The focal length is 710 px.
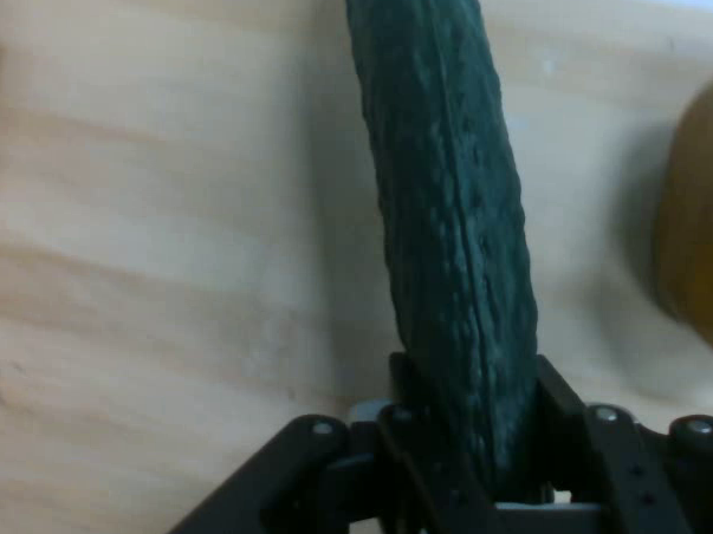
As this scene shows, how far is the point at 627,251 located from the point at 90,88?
0.188m

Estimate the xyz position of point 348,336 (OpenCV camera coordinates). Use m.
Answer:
(-0.003, 0.022, 0.230)

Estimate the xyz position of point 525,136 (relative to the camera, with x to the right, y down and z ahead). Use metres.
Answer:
(0.057, -0.044, 0.241)

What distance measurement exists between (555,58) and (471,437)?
0.505ft

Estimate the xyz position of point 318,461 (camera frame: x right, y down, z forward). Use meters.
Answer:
(-0.007, 0.034, 0.124)

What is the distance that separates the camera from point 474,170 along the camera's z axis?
6.07 inches

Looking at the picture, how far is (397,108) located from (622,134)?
0.113 meters

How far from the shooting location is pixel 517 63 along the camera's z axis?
0.246 metres

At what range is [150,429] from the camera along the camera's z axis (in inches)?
8.89

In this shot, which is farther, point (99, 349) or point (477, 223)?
point (99, 349)

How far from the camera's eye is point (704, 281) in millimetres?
193

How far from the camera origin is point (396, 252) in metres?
0.159

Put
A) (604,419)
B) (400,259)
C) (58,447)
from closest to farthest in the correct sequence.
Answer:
(604,419)
(400,259)
(58,447)

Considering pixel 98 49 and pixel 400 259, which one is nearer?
pixel 400 259

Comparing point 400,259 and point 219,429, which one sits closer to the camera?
point 400,259

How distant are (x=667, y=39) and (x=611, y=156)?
4.7 centimetres

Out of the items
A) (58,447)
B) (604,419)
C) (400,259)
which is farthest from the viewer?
(58,447)

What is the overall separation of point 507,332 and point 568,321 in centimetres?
8.7

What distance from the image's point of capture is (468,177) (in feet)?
0.502

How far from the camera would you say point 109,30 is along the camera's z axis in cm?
25.1

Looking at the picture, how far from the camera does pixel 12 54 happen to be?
249 mm

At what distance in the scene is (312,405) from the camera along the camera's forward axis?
0.226 m
